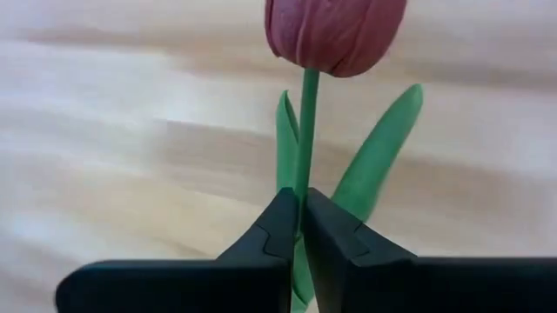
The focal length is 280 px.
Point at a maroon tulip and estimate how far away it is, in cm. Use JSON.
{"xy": [332, 35], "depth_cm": 7.9}
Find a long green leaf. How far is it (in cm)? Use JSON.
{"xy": [357, 192], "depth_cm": 14.3}
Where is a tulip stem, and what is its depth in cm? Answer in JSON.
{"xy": [310, 87], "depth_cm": 9.5}
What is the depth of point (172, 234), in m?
0.198
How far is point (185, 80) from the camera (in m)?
0.166
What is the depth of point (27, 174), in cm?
23.9
